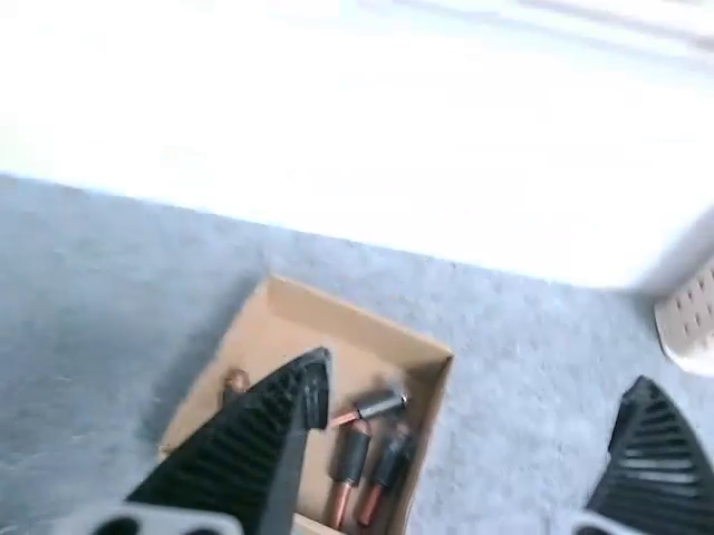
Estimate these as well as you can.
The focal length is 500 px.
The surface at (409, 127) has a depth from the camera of 15.5 inches.
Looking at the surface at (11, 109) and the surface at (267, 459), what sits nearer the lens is the surface at (267, 459).
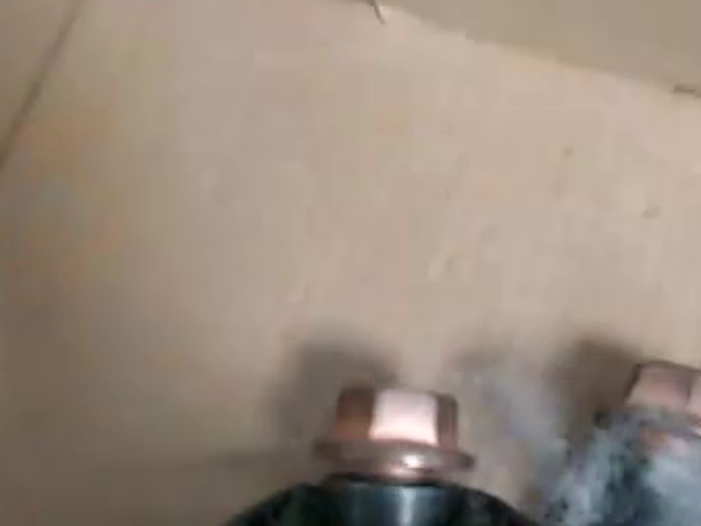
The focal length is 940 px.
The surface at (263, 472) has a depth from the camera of 5.3 inches.
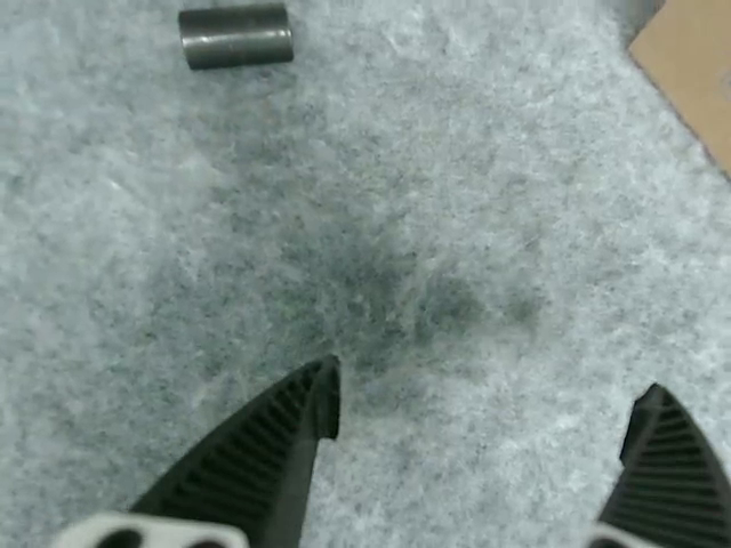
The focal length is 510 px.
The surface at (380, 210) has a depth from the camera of 6.6 inches.
